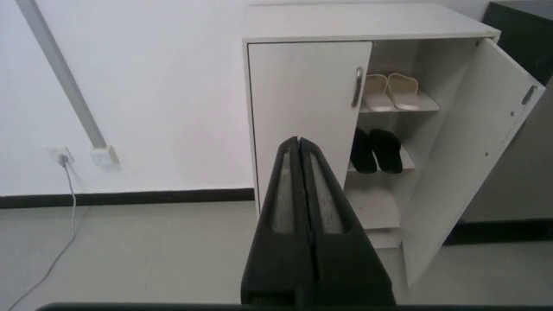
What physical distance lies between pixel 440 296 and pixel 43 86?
1.455 metres

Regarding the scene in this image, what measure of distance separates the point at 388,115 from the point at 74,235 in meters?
1.291

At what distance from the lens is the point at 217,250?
1.073 metres

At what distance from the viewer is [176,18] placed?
771mm

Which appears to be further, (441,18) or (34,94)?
(34,94)

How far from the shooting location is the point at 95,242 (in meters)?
1.106

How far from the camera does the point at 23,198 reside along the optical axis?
1.186 metres

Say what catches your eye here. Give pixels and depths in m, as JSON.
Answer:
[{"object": "open door", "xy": [467, 164], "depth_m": 0.652}, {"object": "handle", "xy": [528, 93], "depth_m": 0.495}]

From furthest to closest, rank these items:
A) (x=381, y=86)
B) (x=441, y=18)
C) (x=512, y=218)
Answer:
1. (x=512, y=218)
2. (x=381, y=86)
3. (x=441, y=18)

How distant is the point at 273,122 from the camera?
2.151 ft

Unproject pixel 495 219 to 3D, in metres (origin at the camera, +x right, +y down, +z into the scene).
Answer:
(0.811, 0.219, 1.033)

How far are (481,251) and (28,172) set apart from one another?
69.79 inches

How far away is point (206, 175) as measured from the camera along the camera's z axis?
3.755 feet

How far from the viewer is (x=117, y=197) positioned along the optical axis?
1.192m

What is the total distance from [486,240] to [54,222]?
1744 millimetres

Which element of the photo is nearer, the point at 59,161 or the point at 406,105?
the point at 406,105

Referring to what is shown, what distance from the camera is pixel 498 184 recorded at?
2.882 ft

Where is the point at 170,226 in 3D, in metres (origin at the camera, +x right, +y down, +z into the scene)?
(-0.422, 0.270, 1.148)
